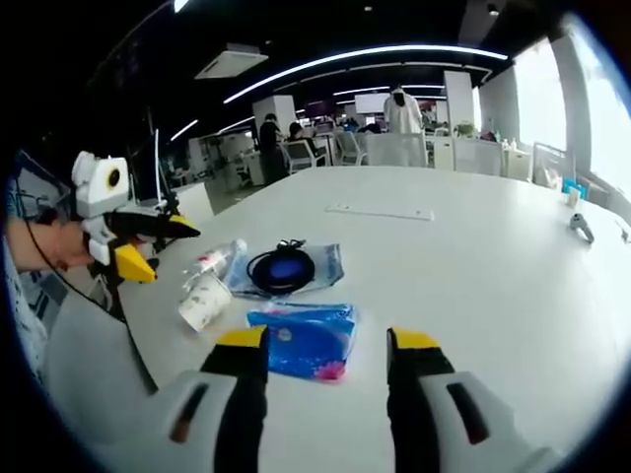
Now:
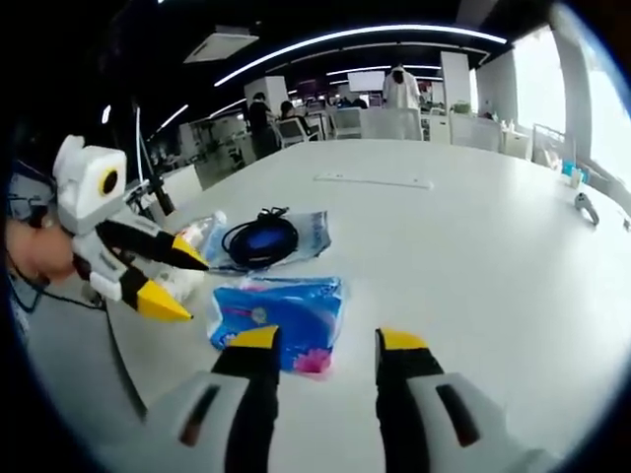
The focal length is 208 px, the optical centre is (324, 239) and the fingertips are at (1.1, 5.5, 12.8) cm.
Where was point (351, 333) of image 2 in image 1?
[362, 349]
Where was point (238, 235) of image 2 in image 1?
[259, 263]
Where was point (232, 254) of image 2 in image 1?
[255, 281]
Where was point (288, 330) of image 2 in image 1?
[309, 346]
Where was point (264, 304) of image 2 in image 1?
[289, 325]
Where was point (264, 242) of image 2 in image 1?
[285, 272]
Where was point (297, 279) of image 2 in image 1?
[315, 305]
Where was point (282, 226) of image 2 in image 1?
[300, 257]
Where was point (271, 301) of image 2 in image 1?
[295, 323]
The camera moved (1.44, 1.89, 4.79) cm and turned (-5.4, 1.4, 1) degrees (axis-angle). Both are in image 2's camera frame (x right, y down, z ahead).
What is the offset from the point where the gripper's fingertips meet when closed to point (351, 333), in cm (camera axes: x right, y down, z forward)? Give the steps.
Same point in image 1: (362, 349)
Lens distortion: too large to triangulate
Depth ≈ 18.0 cm
Right of the camera ≈ 2.6 cm
Down from the camera ≈ 8.9 cm
Offset = (right, down, depth) - fingertips = (2.6, 8.9, 18.0) - (1.1, 5.5, 12.8) = (1.5, 3.4, 5.2) cm
If I closed now, would that point be between the fingertips? no
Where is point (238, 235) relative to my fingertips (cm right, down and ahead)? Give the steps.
Same point in image 1: (259, 263)
Lens distortion: too large to triangulate
Depth ≈ 31.6 cm
Right of the camera ≈ -14.0 cm
Down from the camera ≈ -0.8 cm
Offset = (right, down, depth) - fingertips = (-14.0, -0.8, 31.6) - (1.1, 5.5, 12.8) = (-15.1, -6.3, 18.8) cm
If I closed now, would that point be between the fingertips? no
